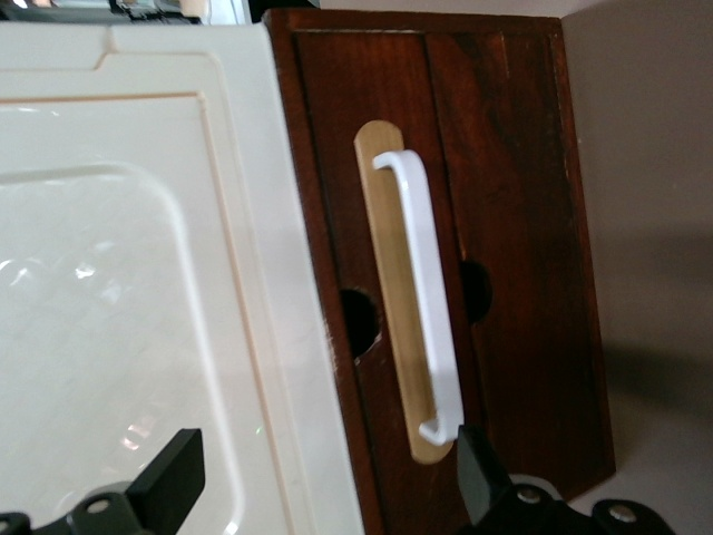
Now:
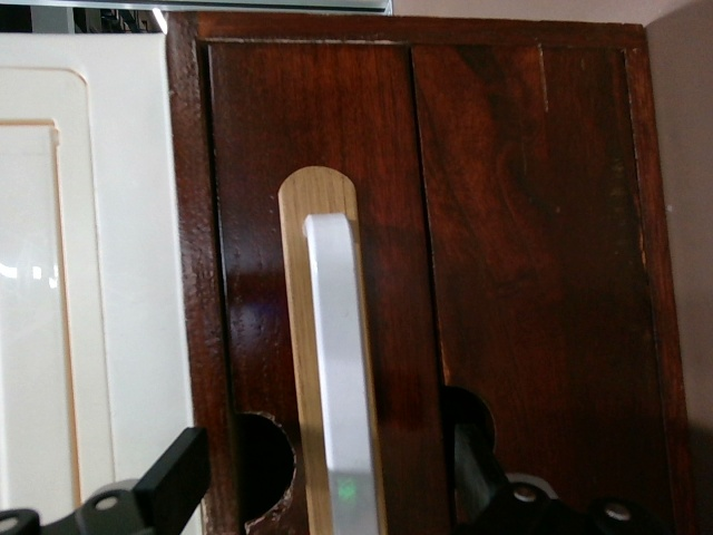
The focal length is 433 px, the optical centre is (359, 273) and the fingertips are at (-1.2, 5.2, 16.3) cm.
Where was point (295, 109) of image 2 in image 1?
[358, 80]
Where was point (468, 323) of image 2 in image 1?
[473, 221]
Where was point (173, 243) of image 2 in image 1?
[291, 177]
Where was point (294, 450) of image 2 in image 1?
[380, 309]
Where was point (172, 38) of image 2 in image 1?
[273, 29]
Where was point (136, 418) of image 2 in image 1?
[281, 296]
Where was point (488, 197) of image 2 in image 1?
[478, 138]
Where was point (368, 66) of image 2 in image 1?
[399, 49]
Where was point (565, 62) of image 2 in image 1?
[517, 45]
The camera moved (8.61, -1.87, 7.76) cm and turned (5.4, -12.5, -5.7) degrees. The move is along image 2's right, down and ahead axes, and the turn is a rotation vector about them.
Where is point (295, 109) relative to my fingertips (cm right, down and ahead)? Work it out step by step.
Same point in image 1: (358, 80)
Lens distortion: small
Corrected for the turn = (358, 80) rotated by (-5.4, 12.5, 5.7) degrees = (469, 128)
Parallax in x = 469 - 295 = 174 px
Pixels from centre = 469 - 359 = 110 px
Depth = (focal length × move right - pixels from centre × move ahead) / parallax = (433 × 8.61 - 110 × 7.76) / 174 = (3728.13 - 853.6) / 174 = 2874.53 / 174 = 16.5 cm
Right of the camera = (x - centre x) × depth / focal length = (295 - 359) × 16.5 / 433 = -2.4 cm
Down from the camera = (y - centre y) × depth / focal length = (109 - 273) × 16.5 / 433 = -6.2 cm
From the fingertips = (right, down, depth) - fingertips = (-2.4, -6.2, 16.5) - (-1.2, 5.2, 16.3) = (-1.2, -11.4, 0.2) cm
Between the fingers? no
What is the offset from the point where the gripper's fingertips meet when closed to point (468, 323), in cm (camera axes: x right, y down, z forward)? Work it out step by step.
Same point in image 1: (473, 221)
Lens distortion: small
Corrected for the turn = (473, 221) rotated by (-5.4, 12.5, 5.7) degrees = (584, 277)
Parallax in x = 584 - 468 = 116 px
Pixels from centre = 584 - 359 = 225 px
Depth = (focal length × move right - pixels from centre × move ahead) / parallax = (433 × 8.61 - 225 × 7.76) / 116 = (3728.13 - 1746) / 116 = 1982.13 / 116 = 17.1 cm
Right of the camera = (x - centre x) × depth / focal length = (468 - 359) × 17.1 / 433 = 4.3 cm
Down from the camera = (y - centre y) × depth / focal length = (323 - 273) × 17.1 / 433 = 2.0 cm
From the fingertips = (right, down, depth) - fingertips = (4.3, 2.0, 17.1) - (-1.2, 5.2, 16.3) = (5.5, -3.2, 0.8) cm
Between the fingers? no
